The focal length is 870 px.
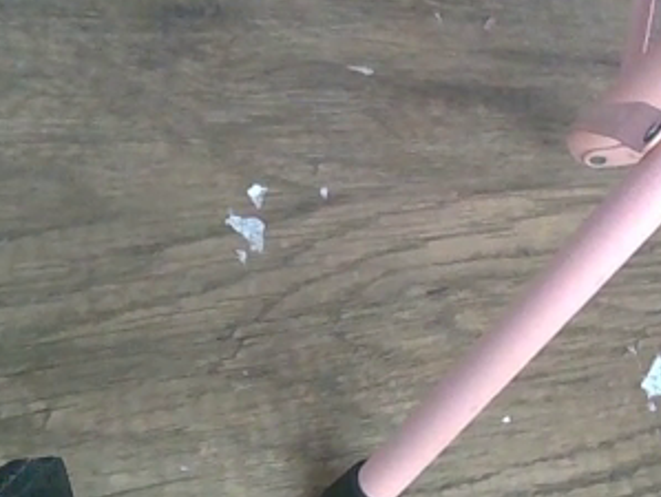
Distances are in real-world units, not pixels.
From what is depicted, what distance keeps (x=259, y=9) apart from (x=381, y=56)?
2.07 inches

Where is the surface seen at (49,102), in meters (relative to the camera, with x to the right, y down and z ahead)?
(-0.098, -0.051, 0.307)

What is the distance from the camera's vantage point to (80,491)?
0.856ft

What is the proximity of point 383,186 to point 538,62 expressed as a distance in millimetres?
103

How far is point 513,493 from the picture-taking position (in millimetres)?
292

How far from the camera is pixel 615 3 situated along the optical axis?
0.401m

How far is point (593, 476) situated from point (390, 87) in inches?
6.54

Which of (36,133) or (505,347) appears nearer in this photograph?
(505,347)

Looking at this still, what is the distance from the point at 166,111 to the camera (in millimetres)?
317

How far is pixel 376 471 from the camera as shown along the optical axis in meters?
0.247

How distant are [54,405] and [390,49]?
0.619ft

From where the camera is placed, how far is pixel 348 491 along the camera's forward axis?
0.255 meters

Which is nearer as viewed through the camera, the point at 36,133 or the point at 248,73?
the point at 36,133

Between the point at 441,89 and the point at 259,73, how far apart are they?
0.248ft

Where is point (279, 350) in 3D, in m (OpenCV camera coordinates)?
(-0.016, 0.033, 0.292)

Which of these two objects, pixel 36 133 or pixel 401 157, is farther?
pixel 401 157

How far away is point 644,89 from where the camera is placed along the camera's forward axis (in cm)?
28.3

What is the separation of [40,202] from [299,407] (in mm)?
109

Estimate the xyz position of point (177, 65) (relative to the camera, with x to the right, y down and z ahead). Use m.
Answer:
(-0.057, -0.069, 0.326)

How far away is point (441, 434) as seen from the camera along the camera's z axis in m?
0.232

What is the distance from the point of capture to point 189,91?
323 mm

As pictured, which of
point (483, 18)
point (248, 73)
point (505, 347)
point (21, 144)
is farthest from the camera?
point (483, 18)

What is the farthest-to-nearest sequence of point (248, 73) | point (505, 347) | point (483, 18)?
point (483, 18) → point (248, 73) → point (505, 347)
